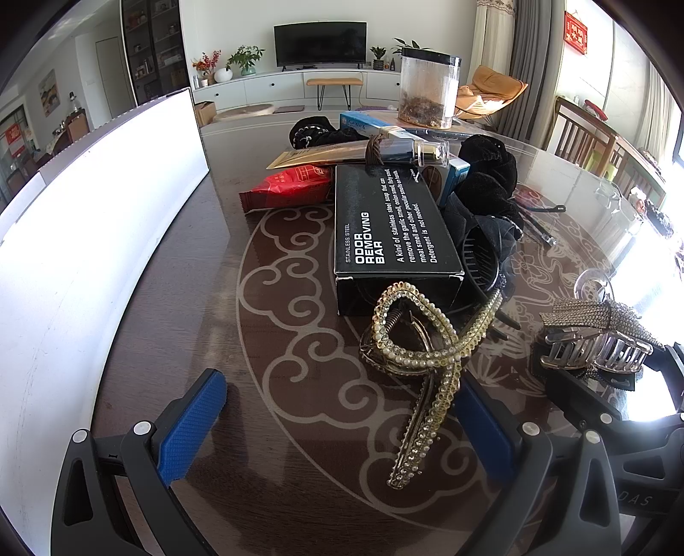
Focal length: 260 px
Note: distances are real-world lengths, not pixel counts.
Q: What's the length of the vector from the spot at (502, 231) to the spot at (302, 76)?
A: 272.3 centimeters.
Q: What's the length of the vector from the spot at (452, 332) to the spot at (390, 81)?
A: 277.9 centimeters.
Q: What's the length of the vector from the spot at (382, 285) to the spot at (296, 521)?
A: 10.9 centimeters.
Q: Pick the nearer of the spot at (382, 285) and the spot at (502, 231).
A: The spot at (382, 285).
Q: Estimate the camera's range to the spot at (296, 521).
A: 7.8 centimeters.
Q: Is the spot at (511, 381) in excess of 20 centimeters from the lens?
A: No.
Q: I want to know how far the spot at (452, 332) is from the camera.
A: 9.8 centimeters.
